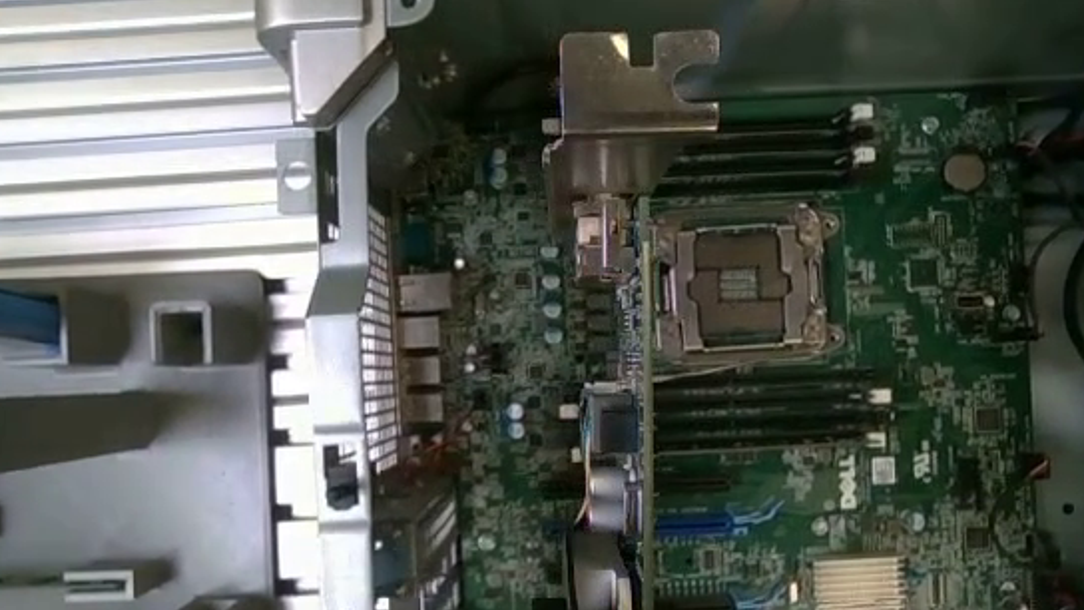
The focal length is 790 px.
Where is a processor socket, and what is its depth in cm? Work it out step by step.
Location: (740, 270)
Endpoints: (745, 208), (750, 358)
Apparent size = sqrt((750 - 745)**2 + (358 - 208)**2) = 150 px
True size ~ 7.3 cm
Depth = focal length * true size / apparent size = 790 * 7.3 / 150 = 38.4 cm
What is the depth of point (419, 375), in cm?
37.0
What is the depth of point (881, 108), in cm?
38.2
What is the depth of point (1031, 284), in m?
0.382
